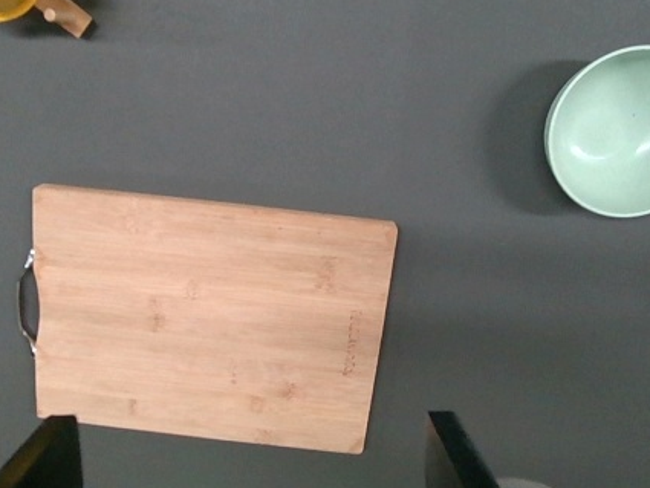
Depth estimate for the surface at column 381, row 136, please.
Answer: Its depth is about 525 mm.
How far away does the surface at column 309, row 156 sit from the point where this was shot?
Answer: It's about 528 mm away.
From the camera, how far is the surface at column 436, row 291?
Answer: About 566 mm.
Camera-to-surface at column 51, row 374 range?
Answer: It's about 577 mm away.
